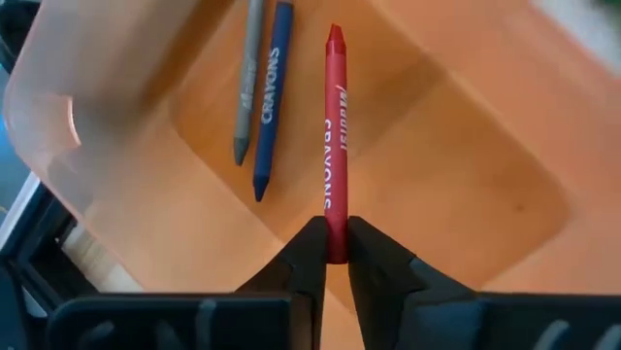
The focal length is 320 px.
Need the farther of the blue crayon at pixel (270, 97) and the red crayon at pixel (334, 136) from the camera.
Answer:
The blue crayon.
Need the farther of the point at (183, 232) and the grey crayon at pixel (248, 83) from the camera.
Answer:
The point at (183, 232).
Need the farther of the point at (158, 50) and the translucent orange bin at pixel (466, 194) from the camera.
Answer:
The point at (158, 50).
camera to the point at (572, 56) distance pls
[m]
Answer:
0.112m.
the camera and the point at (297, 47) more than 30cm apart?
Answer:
No.
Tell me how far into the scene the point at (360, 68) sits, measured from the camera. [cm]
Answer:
13.3cm.
